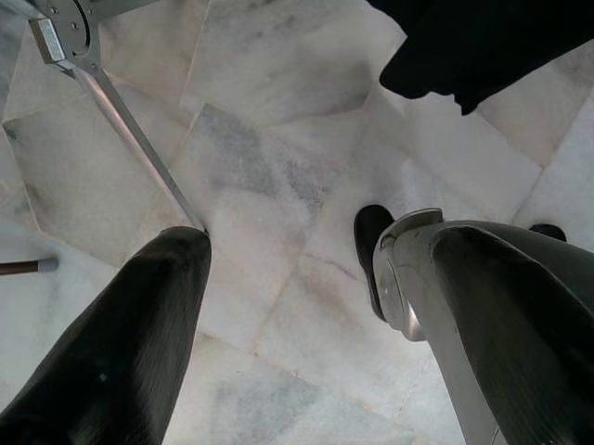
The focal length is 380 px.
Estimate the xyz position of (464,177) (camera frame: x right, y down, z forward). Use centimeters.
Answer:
(26.5, -7.5, 60.6)

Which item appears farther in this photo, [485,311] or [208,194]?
[208,194]

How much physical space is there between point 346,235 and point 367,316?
0.138 meters

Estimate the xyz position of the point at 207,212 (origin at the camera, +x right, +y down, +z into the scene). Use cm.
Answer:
(-15.7, -1.9, 63.8)

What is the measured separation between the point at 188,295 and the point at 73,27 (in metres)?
0.381

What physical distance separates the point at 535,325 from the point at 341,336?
0.591 meters

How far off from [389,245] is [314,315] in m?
0.317

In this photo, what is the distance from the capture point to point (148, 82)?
25.09 inches

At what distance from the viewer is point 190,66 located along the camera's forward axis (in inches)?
24.84

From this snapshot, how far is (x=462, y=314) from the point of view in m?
0.086

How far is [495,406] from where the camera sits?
75 mm

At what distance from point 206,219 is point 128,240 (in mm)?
142

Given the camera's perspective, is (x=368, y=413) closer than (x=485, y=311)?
No

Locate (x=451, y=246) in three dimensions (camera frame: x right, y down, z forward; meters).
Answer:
(0.038, 0.006, 0.094)

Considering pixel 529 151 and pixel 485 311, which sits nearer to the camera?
pixel 485 311

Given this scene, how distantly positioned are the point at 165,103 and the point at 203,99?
2.61 inches

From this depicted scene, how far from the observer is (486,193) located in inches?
23.78

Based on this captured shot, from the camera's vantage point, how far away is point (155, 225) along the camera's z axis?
64.4 centimetres

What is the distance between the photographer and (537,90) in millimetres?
595

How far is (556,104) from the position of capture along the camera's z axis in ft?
1.946

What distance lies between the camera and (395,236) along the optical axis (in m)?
0.343
